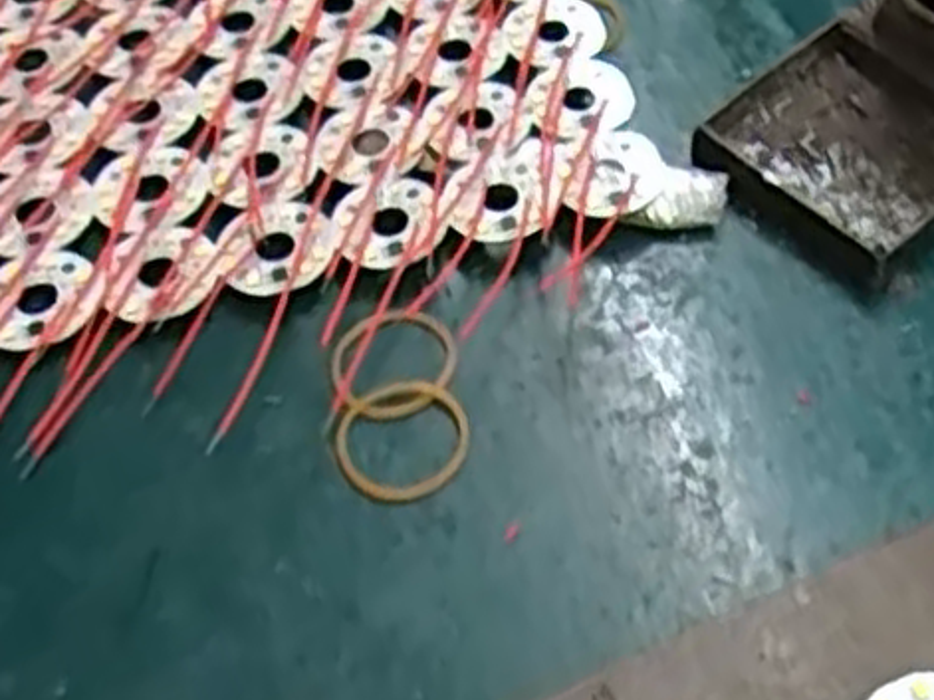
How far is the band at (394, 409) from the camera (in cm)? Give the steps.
Edges: (330, 442), (470, 442)
Real size ≈ 3.5 cm
Size in the image = 470 - 330 = 140 px
Focal length ≈ 1370 px
Distance = focal length × real size / size in the image = 1370 × 3.5 / 140 = 34.2 cm
